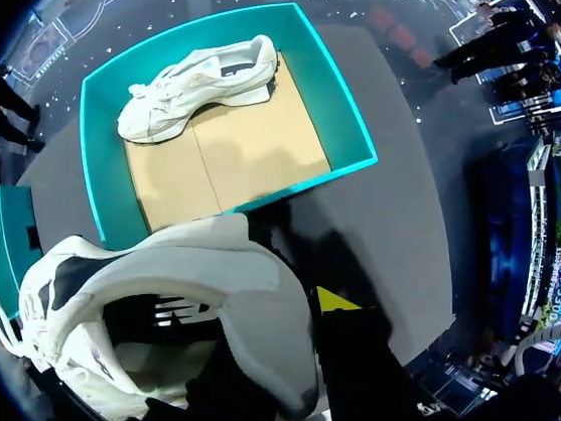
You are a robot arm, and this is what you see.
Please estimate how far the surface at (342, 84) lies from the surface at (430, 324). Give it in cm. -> 66.6 cm
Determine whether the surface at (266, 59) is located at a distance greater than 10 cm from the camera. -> yes
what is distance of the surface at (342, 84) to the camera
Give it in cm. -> 24.1 cm
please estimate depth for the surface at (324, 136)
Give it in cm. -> 35.5 cm
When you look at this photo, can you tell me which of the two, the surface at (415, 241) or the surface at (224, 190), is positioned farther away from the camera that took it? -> the surface at (415, 241)
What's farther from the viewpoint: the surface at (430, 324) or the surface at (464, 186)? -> the surface at (464, 186)
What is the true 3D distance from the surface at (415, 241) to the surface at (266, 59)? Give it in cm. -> 48.3 cm
